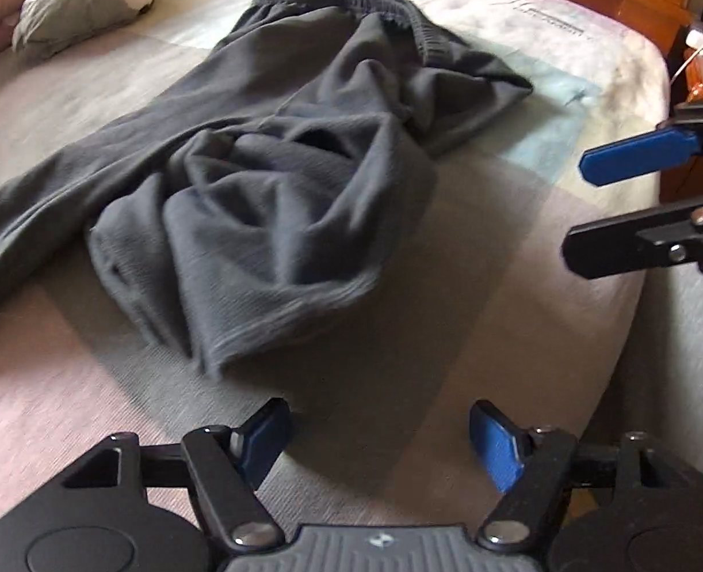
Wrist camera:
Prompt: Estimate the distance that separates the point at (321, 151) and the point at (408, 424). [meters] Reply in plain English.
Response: roughly 0.114 meters

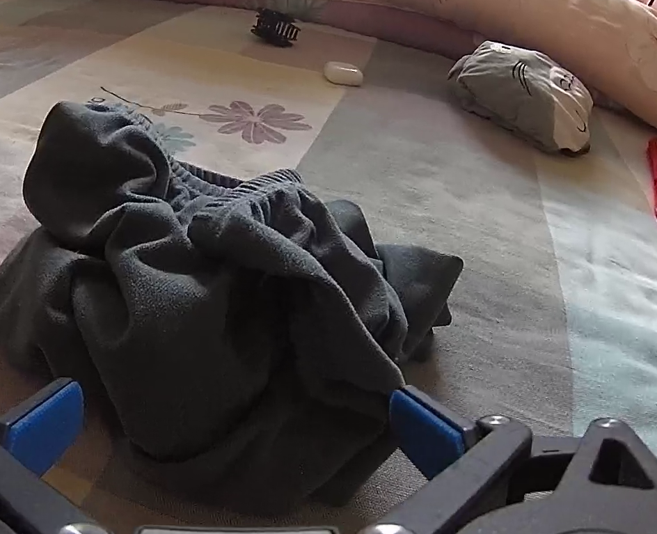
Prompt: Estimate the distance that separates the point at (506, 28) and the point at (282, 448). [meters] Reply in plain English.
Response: roughly 0.822 meters

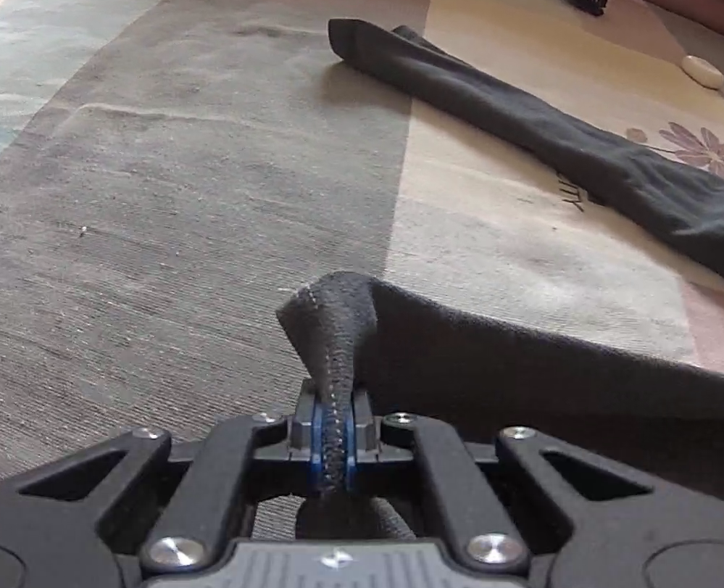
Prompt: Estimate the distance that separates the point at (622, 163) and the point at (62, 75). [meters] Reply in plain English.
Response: roughly 0.388 meters

